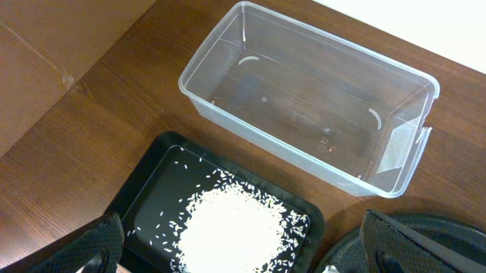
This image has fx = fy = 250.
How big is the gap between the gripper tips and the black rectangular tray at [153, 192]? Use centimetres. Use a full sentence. The black rectangular tray sits 32.4 centimeters from the gripper's fingertips.
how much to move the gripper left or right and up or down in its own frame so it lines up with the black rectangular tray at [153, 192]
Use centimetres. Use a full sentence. The in-plane displacement from the gripper axis to the black rectangular tray at [153, 192] amounts to 14.1 centimeters to the left and 17.3 centimeters down.
